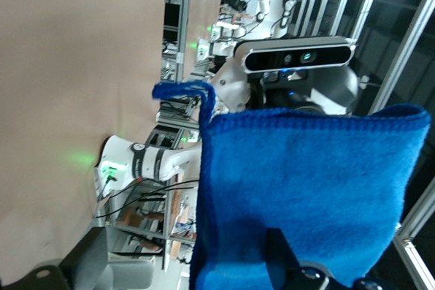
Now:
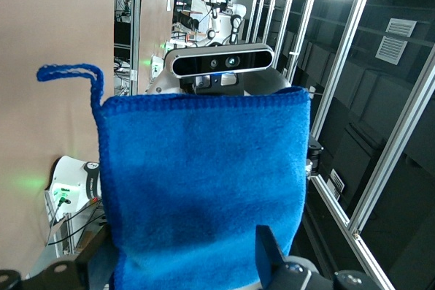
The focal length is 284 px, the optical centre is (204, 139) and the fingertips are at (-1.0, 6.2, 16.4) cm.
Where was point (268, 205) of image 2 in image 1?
[361, 230]
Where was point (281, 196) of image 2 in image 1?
[375, 221]
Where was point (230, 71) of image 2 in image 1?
[303, 67]
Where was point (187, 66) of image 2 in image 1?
[260, 62]
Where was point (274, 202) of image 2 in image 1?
[367, 227]
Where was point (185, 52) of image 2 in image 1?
[258, 46]
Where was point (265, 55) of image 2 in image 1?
[344, 51]
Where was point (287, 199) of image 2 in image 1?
[381, 224]
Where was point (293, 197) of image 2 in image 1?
[387, 223]
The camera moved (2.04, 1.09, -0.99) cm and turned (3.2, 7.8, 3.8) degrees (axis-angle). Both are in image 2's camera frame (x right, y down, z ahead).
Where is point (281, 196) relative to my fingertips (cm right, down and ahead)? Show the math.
In image 1: (375, 221)
Lens distortion: small
Corrected for the turn = (375, 221) rotated by (-3.2, -7.8, -3.8) degrees = (333, 222)
Parallax in x = 333 - 281 = 52 px
Pixels from centre = 333 - 204 = 129 px
Depth = (focal length * move right - pixels from centre * move ahead) / parallax = (284 * 2.04 - 129 * (-0.99)) / 52 = (579.36 - (-127.71)) / 52 = 707.07 / 52 = 13.6 cm
Right of the camera = (x - centre x) * depth / focal length = (281 - 204) * 13.6 / 284 = 3.7 cm
Down from the camera = (y - centre y) * depth / focal length = (196 - 139) * 13.6 / 284 = 2.7 cm
Offset = (right, down, depth) - fingertips = (3.7, 2.7, 13.6) - (-1.0, 6.2, 16.4) = (4.7, -3.5, -2.8) cm
Is that point where the fingertips would close? no
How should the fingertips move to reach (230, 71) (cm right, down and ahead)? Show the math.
In image 1: (303, 67)
Lens distortion: small
Corrected for the turn = (303, 67) rotated by (-3.2, -7.8, -3.8) degrees = (256, 81)
Parallax in x = 256 - 230 = 26 px
Pixels from centre = 256 - 204 = 52 px
Depth = (focal length * move right - pixels from centre * move ahead) / parallax = (284 * 2.04 - 52 * (-0.99)) / 26 = (579.36 - (-51.48)) / 26 = 630.84 / 26 = 24.3 cm
Right of the camera = (x - centre x) * depth / focal length = (230 - 204) * 24.3 / 284 = 2.2 cm
Down from the camera = (y - centre y) * depth / focal length = (71 - 139) * 24.3 / 284 = -5.8 cm
Offset = (right, down, depth) - fingertips = (2.2, -5.8, 24.3) - (-1.0, 6.2, 16.4) = (3.2, -12.0, 7.9) cm
Is that point where the fingertips would close? no
